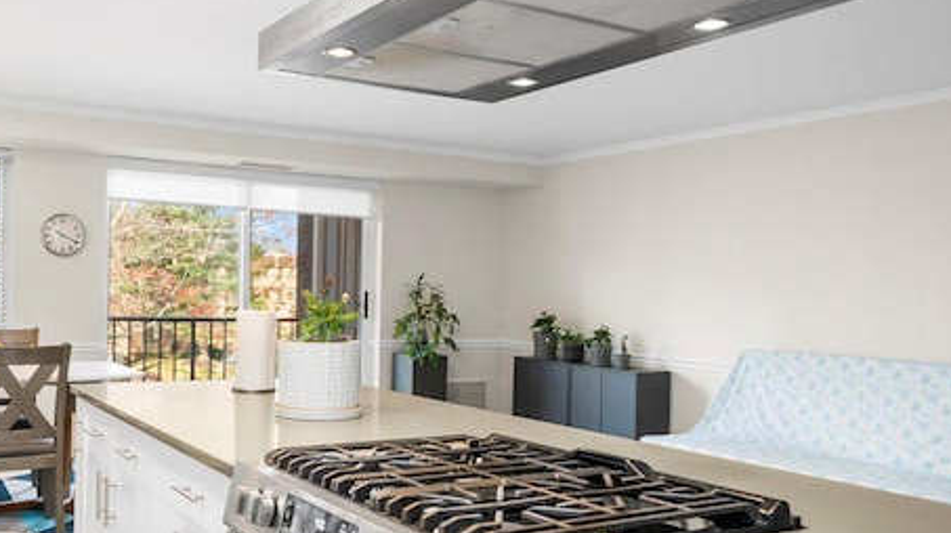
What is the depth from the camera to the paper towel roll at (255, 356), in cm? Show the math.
Edges: (257, 309), (252, 393)
Physical size across the view ≈ 26.6 cm
Size in pixels = √((257 - 252)² + (393 - 309)²) = 84 px
Focal length ≈ 860 px
Depth = focal length × physical size / size in pixels = 860 × 26.6 / 84 = 272.3 cm
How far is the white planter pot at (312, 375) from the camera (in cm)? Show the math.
Edges: (275, 380), (360, 380)
Physical size across the view ≈ 22.3 cm
Size in pixels = 360 - 275 = 85 px
Depth = focal length × physical size / size in pixels = 860 × 22.3 / 85 = 225.6 cm
